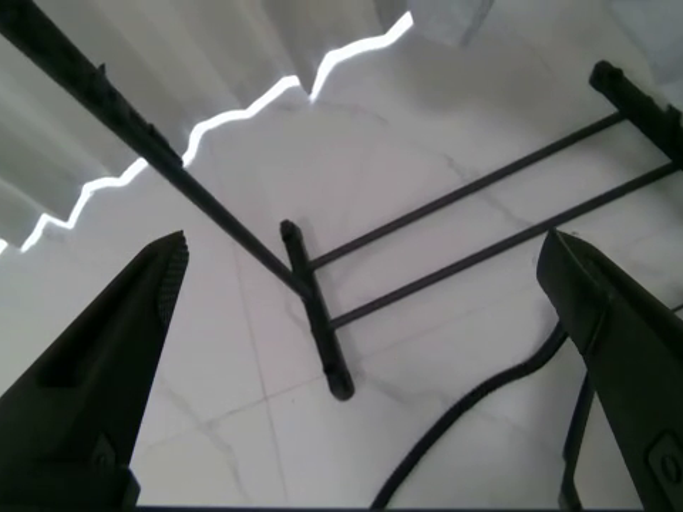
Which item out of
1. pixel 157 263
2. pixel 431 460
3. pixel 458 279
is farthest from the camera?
pixel 458 279

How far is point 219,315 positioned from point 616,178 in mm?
827

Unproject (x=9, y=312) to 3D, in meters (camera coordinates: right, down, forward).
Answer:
(-0.924, 0.156, 1.242)

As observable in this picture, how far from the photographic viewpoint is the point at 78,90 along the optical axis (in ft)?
1.445

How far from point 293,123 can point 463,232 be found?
0.543m

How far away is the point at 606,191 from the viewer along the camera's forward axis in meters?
0.842

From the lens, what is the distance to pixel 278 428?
2.796 ft

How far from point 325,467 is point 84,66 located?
0.694m

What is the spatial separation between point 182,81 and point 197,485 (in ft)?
3.086

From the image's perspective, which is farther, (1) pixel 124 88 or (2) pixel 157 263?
(1) pixel 124 88

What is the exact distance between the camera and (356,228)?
99.0 cm

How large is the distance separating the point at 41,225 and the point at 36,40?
1088mm

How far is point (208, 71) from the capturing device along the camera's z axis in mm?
1157

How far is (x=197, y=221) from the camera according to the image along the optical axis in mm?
1150

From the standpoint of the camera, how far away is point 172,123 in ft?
3.970

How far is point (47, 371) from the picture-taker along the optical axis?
0.441 feet

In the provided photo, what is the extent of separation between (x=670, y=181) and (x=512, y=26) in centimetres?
51.4

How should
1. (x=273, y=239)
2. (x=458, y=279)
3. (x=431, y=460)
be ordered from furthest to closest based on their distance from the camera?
(x=273, y=239) → (x=458, y=279) → (x=431, y=460)

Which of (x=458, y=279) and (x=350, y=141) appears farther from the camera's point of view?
(x=350, y=141)

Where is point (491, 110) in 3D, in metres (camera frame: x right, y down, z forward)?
(0.322, -0.314, 1.003)

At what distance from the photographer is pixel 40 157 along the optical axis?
3.888 ft

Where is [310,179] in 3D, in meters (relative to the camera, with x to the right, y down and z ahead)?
(-0.072, -0.179, 1.088)
